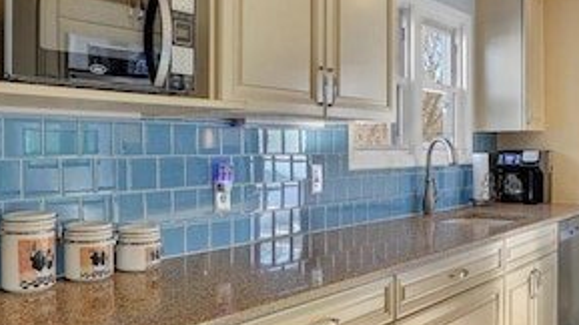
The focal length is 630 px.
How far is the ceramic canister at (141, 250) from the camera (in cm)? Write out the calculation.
Edge pixels: (138, 222), (138, 272)
Actual size ~ 14.0 cm
Apparent size = 272 - 222 = 50 px
Distance = focal length * actual size / apparent size = 630 * 14.0 / 50 = 176.4 cm
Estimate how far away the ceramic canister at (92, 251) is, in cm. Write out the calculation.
Edge pixels: (89, 220), (89, 281)
Actual size ~ 16.1 cm
Apparent size = 281 - 220 = 61 px
Distance = focal length * actual size / apparent size = 630 * 16.1 / 61 = 166.3 cm
